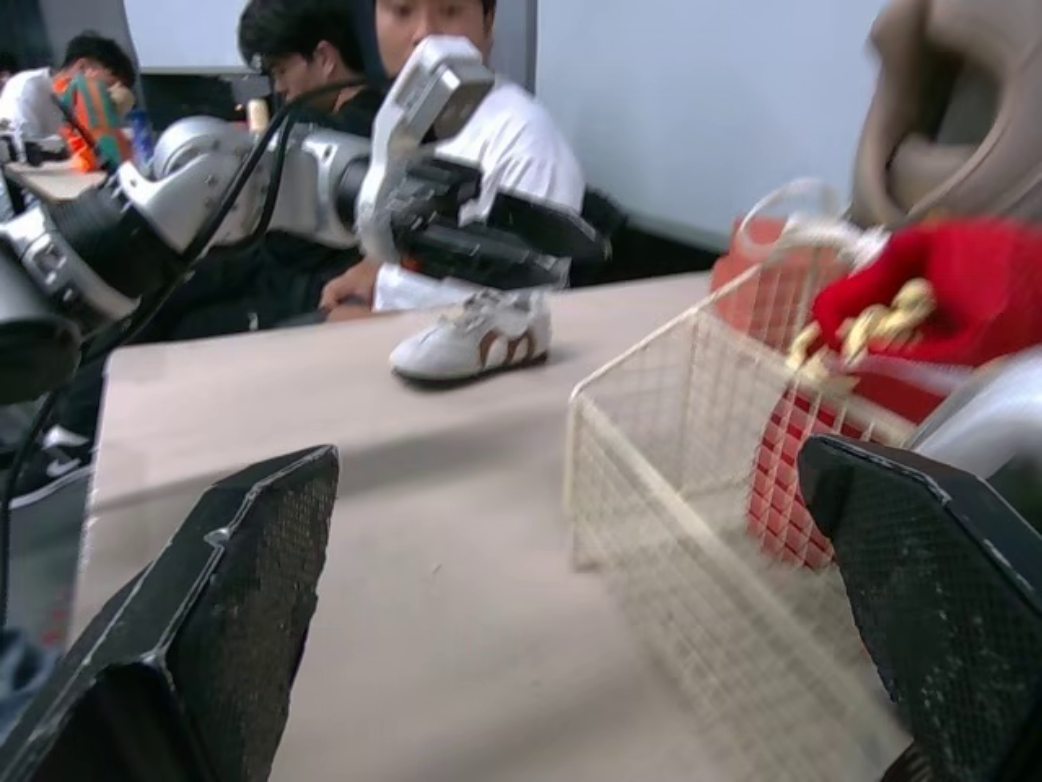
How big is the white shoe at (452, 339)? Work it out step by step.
Real size ≈ 14.6 cm
Edge pixels: (392, 354), (549, 317)
Size in pixels = √((549 - 392)² + (354 - 317)²) = 161 px
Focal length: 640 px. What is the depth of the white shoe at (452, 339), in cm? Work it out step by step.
Depth = focal length · real size / size in pixels = 640 · 14.6 / 161 = 58.0 cm
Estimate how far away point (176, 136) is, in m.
0.313
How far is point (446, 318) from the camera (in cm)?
57.7
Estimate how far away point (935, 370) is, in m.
0.204
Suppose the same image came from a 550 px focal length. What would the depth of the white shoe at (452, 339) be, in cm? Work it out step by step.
Depth = focal length · real size / size in pixels = 550 · 14.6 / 161 = 49.9 cm
